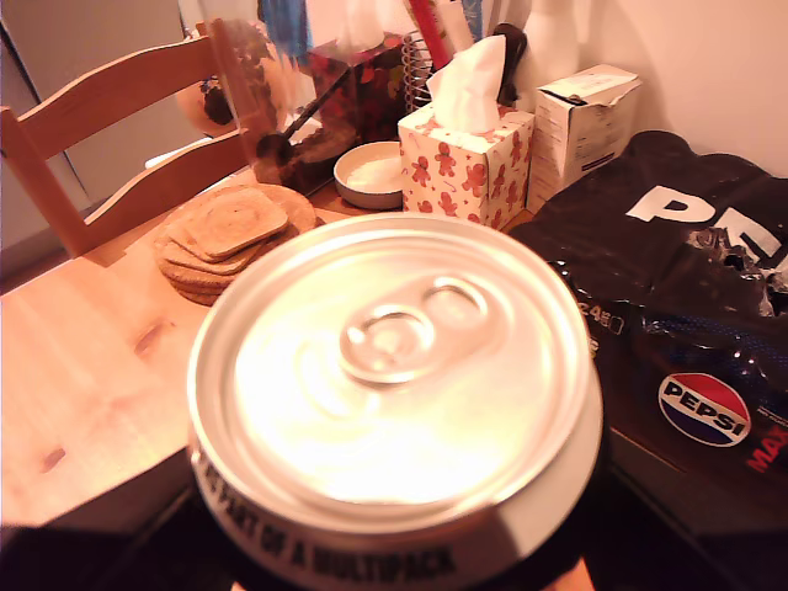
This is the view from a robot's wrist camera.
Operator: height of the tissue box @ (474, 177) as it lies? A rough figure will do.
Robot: Its top is 126 millimetres up.
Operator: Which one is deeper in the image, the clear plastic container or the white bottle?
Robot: The clear plastic container, it's more distant.
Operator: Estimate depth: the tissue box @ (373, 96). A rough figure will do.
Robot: It's 769 millimetres away.
